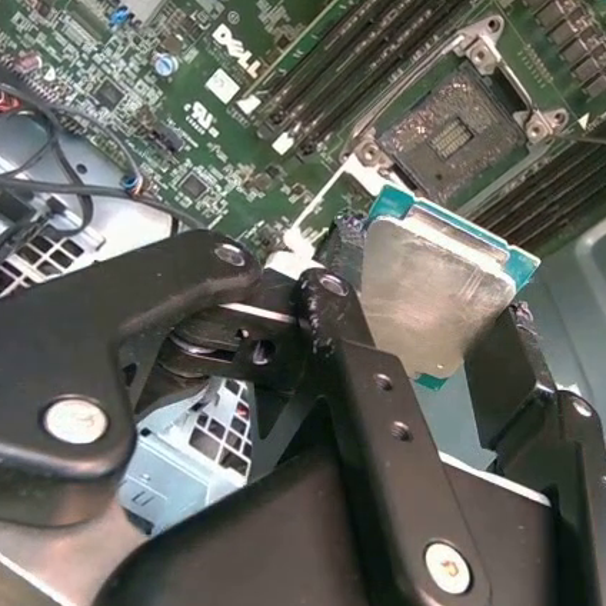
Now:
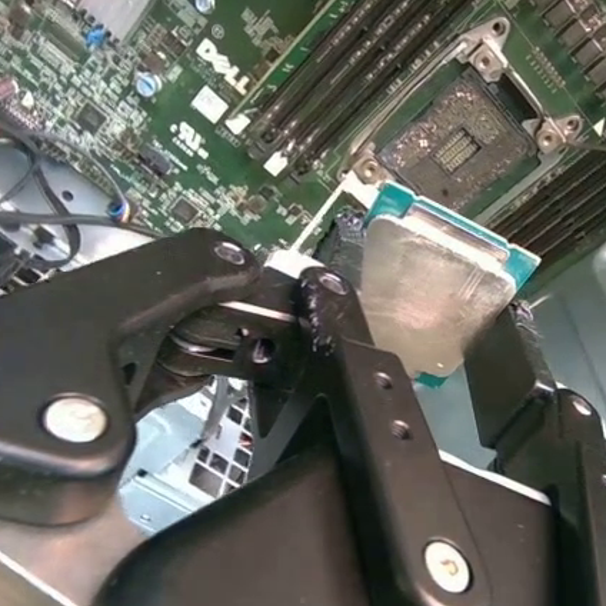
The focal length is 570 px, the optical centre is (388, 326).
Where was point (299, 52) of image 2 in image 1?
[310, 39]
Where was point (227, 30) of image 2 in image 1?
[243, 17]
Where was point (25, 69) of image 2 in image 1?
[49, 45]
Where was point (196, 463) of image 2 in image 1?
[196, 427]
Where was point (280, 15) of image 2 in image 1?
[293, 4]
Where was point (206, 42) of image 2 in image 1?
[222, 27]
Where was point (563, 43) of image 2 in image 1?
[553, 41]
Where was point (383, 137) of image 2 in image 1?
[383, 123]
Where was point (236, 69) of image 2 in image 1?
[249, 53]
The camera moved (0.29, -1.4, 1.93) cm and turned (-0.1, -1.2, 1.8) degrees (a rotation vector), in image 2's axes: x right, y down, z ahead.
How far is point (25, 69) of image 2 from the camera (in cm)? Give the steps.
Same point in image 1: (49, 45)
Lens distortion: too large to triangulate
Depth by eye ≈ 25.2 cm
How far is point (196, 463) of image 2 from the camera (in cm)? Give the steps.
Same point in image 1: (196, 427)
Lens distortion: small
Without the rotation = (196, 427) rotated by (0.1, 1.2, -1.8) degrees = (212, 431)
Parallax in y = 431 − 463 = -32 px
Pixels from centre = 431 − 326 = 105 px
Depth = (focal length × move down − pixels from centre × move ahead) / parallax = (570 × (-1.4) − 105 × 1.93) / (-32) = (-798 − 202.65) / (-32) = -1000.65 / (-32) = 31.3 cm
